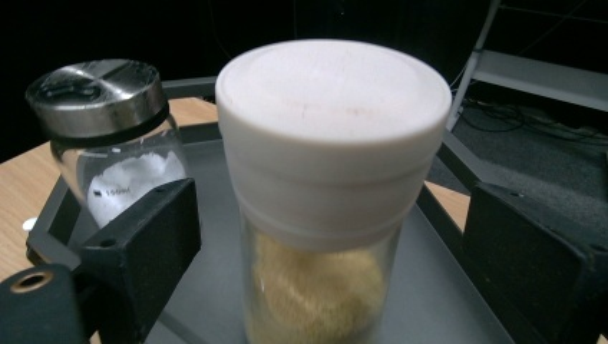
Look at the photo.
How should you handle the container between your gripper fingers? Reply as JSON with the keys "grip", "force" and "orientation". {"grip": "close evenly on both sides", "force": "gentle but firm", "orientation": "keep upright"}
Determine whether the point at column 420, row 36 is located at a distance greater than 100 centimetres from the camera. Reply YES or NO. YES
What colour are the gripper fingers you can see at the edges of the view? The gripper fingers are black.
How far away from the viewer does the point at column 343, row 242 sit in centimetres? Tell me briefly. It's 8.4 centimetres away.
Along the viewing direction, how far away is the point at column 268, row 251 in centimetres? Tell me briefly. Roughly 9.6 centimetres.
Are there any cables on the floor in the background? Yes, some dark cables are lying on the floor at the right.
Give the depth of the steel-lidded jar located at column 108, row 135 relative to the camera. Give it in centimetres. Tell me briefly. 14.8 centimetres.
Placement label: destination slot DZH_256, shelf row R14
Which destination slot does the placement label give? Slot DZH_256
